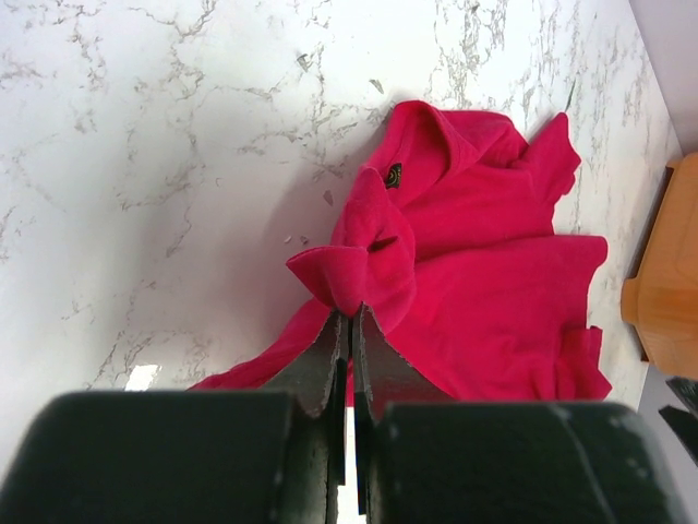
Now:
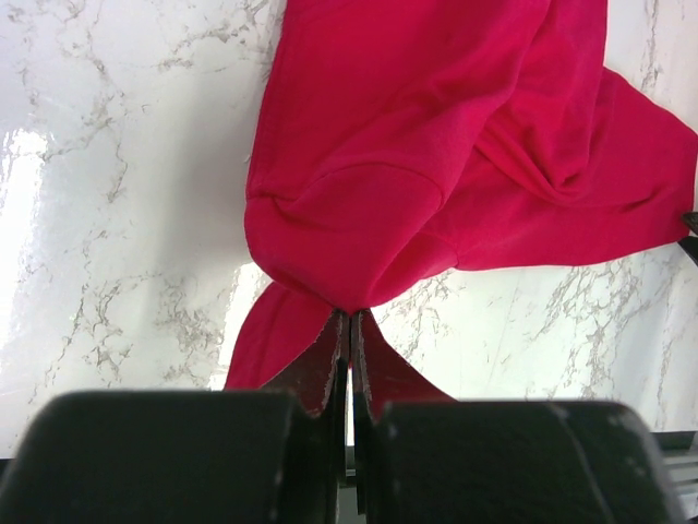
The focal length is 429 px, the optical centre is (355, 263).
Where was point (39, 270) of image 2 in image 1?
[85, 309]
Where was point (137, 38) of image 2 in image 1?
[228, 125]
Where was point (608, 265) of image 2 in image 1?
hidden
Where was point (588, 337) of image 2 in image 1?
hidden
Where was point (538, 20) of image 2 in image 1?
[512, 174]
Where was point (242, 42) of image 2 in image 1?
[305, 144]
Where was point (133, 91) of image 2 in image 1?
[213, 165]
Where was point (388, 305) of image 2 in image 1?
hidden
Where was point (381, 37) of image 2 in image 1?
[405, 163]
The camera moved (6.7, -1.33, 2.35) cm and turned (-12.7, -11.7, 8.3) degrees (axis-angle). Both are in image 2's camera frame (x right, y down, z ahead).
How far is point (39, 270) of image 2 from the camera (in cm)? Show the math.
Same point in image 1: (85, 309)
Lens distortion: small
Without the rotation = (85, 309) rotated by (12.7, 11.7, -8.3) degrees = (198, 242)
Shift in x = 198 - 39 = 159 px
Pixels from centre = 198 - 355 = -157 px
Depth = (focal length * move right - pixels from centre * move ahead) / shift = (429 * 6.7 - (-157) * 2.35) / 159 = (2874.3 - (-368.95)) / 159 = 3243.25 / 159 = 20.4 cm
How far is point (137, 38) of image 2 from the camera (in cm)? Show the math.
Same point in image 1: (228, 125)
Lens distortion: small
Without the rotation = (228, 125) rotated by (12.7, 11.7, -8.3) degrees = (285, 35)
Shift in x = 285 - 137 = 148 px
Pixels from centre = 285 - 355 = -70 px
Depth = (focal length * move right - pixels from centre * move ahead) / shift = (429 * 6.7 - (-70) * 2.35) / 148 = (2874.3 - (-164.5)) / 148 = 3038.8 / 148 = 20.5 cm
